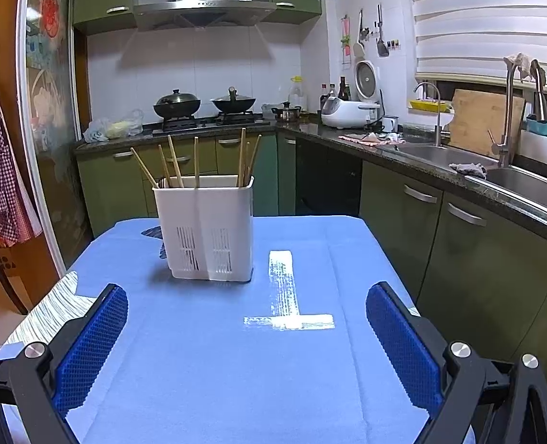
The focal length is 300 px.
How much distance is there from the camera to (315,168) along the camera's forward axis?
1438 mm

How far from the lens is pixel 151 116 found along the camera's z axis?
1993mm

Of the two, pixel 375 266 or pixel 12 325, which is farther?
pixel 12 325

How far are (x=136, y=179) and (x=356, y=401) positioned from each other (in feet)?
5.610

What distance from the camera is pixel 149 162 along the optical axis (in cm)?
162.9

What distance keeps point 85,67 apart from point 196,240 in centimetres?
206.9

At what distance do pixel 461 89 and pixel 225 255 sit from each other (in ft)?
4.416

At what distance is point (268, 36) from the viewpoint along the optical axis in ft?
6.760

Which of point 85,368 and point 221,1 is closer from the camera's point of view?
point 85,368

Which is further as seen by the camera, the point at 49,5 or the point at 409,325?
the point at 49,5

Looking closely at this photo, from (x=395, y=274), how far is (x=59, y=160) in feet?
5.219

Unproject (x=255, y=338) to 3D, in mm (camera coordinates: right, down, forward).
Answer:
(-21, 147, 352)

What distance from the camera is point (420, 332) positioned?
7.9 cm

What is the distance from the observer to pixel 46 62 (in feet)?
3.284

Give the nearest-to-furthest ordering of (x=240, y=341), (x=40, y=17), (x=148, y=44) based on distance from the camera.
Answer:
(x=240, y=341), (x=40, y=17), (x=148, y=44)

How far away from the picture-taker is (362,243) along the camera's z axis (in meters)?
0.565

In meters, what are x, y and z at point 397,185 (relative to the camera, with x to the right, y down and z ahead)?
(0.414, -0.115, 0.919)

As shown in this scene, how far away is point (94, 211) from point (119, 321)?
6.086 feet

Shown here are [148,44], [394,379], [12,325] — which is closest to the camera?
[394,379]

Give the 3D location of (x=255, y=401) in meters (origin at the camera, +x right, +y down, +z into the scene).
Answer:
(-0.014, 0.186, 0.266)

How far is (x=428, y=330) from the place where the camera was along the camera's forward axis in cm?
8.0

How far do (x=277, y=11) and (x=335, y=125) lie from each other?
998 mm

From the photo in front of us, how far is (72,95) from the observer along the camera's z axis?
1.436m
